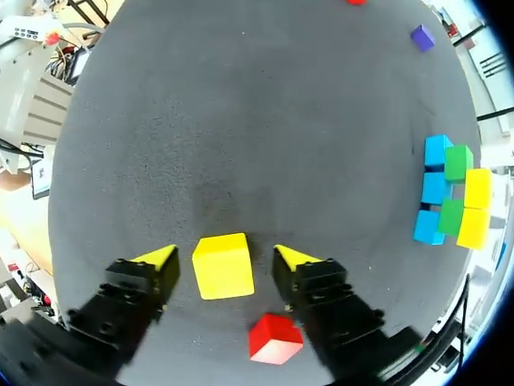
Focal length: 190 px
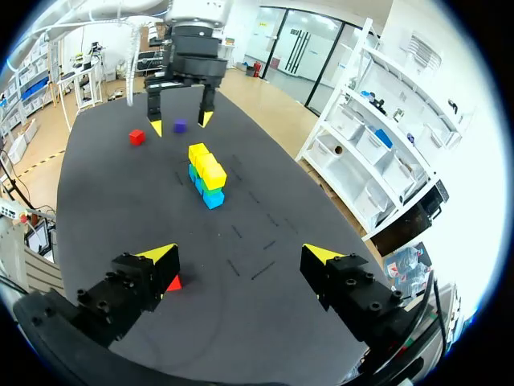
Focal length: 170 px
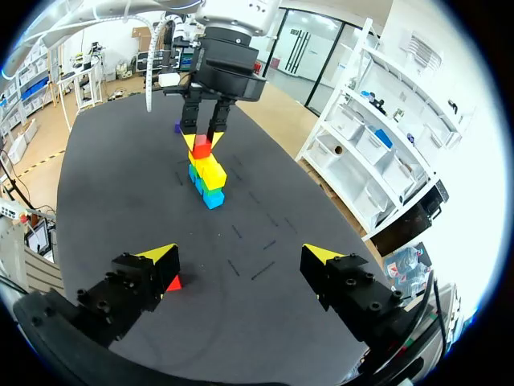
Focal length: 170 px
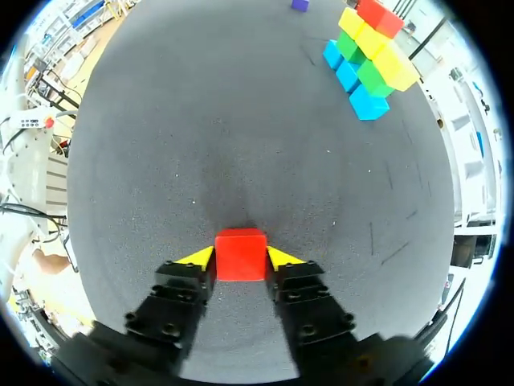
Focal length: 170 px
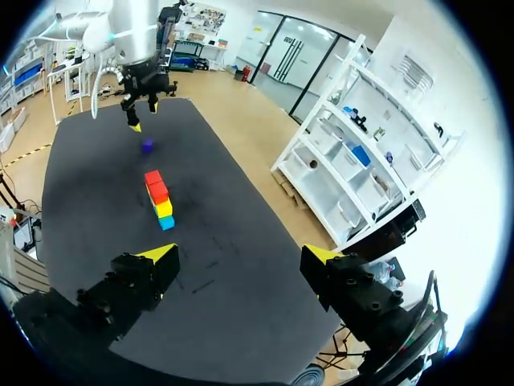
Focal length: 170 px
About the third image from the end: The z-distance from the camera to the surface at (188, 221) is 306 mm.
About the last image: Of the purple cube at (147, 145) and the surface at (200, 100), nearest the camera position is the purple cube at (147, 145).
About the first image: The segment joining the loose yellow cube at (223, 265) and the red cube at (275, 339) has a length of 70 mm.
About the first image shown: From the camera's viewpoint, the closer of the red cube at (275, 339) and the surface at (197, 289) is the red cube at (275, 339).
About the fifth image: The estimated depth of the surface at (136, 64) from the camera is 231 mm.
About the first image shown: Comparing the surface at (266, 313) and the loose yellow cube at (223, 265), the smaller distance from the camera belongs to the loose yellow cube at (223, 265).
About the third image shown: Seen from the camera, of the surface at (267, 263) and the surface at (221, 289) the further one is the surface at (267, 263).
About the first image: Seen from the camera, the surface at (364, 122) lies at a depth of 131 mm.
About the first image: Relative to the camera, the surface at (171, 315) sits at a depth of 124 mm.
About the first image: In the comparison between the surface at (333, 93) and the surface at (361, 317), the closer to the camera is the surface at (361, 317).
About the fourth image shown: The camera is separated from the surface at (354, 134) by 141 mm.
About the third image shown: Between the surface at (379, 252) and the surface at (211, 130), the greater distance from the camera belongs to the surface at (379, 252).
